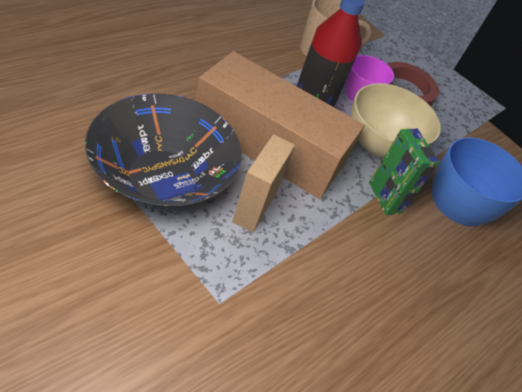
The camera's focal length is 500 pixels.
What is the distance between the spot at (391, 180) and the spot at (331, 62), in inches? Approximately 7.2 in
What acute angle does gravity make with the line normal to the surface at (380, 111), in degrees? Approximately 52 degrees
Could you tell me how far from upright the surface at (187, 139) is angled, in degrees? Approximately 42 degrees
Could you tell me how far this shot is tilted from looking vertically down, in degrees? Approximately 41 degrees
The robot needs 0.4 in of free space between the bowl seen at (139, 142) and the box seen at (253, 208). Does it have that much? Yes
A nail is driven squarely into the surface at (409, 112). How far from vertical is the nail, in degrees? Approximately 69 degrees
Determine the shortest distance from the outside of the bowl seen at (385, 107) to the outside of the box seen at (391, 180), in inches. Approximately 0.4 in
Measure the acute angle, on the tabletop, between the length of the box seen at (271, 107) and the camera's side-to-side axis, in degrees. Approximately 31 degrees
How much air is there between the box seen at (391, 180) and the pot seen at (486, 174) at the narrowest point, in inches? Approximately 1.9 in
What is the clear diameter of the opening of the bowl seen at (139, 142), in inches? Approximately 7.0 in
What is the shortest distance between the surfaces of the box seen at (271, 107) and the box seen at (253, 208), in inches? Approximately 1.3 in
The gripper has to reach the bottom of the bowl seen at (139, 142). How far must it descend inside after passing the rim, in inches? Approximately 2.1 in
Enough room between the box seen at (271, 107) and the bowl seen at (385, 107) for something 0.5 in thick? Yes
